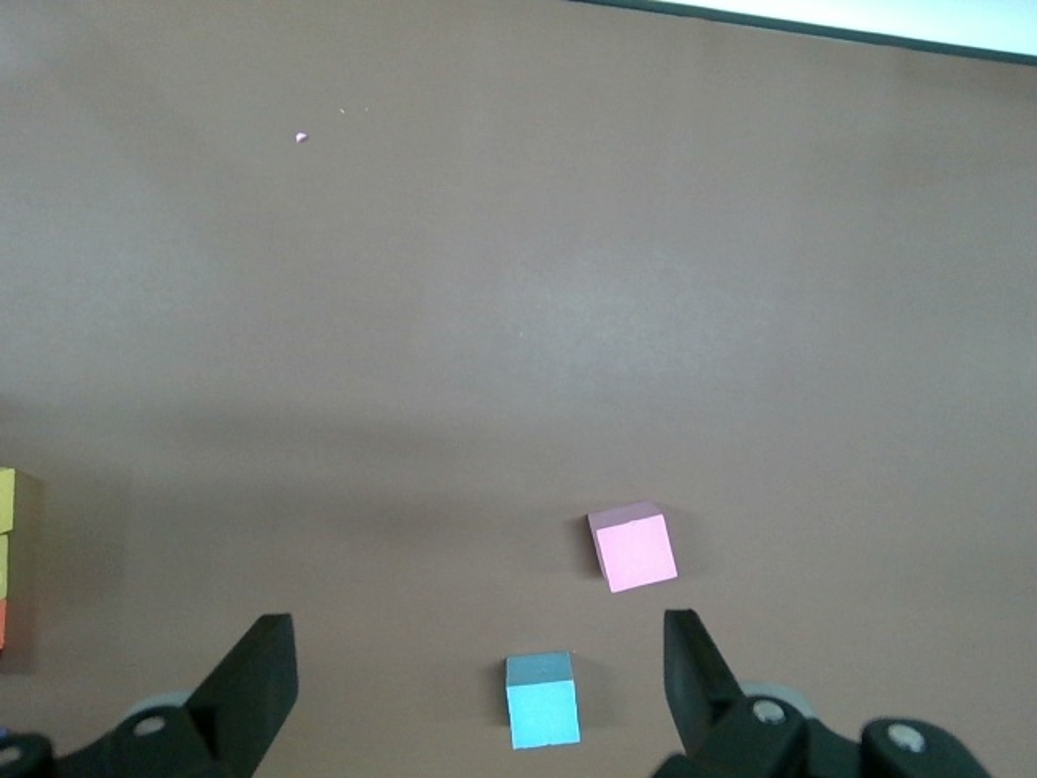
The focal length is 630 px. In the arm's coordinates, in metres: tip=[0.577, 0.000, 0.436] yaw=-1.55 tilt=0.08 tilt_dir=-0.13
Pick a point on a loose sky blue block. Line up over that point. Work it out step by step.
Loose sky blue block: at (543, 699)
Spot straight below the gripper: (502, 437)
Offset right in the picture ≈ 0.033 m
Offset up in the picture ≈ -0.230 m
Picture right, in the arm's axes = (cos(yaw), sin(yaw)) = (cos(-1.55), sin(-1.55)) = (0.021, -1.000)
Picture up, in the arm's axes = (-sin(yaw), cos(yaw)) = (1.000, 0.021)
Move = offset right * picture right + offset up * picture up = 0.033 * (0.021, -1.000) + (-0.230) * (1.000, 0.021) = (-0.229, -0.038) m
Target = tip + move = (0.577, 0.000) + (-0.229, -0.038) = (0.348, -0.038) m
Distance to move = sqrt((-0.229)^2 + (-0.038)^2) = 0.232 m
Already lined up (within 0.02 m)? 0.232 >= 0.02, so no
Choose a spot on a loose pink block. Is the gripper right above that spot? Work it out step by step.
Loose pink block: at (634, 547)
Spot straight below the gripper: (502, 437)
Offset right in the picture ≈ 0.116 m
Offset up in the picture ≈ -0.094 m
Picture right, in the arm's axes = (cos(yaw), sin(yaw)) = (cos(-1.55), sin(-1.55)) = (0.021, -1.000)
Picture up, in the arm's axes = (-sin(yaw), cos(yaw)) = (1.000, 0.021)
Move = offset right * picture right + offset up * picture up = 0.116 * (0.021, -1.000) + (-0.094) * (1.000, 0.021) = (-0.092, -0.118) m
Target = tip + move = (0.577, 0.000) + (-0.092, -0.118) = (0.485, -0.118) m
Distance to move = sqrt((-0.092)^2 + (-0.118)^2) = 0.150 m
Lined up (within 0.02 m)? 0.150 >= 0.02, so no
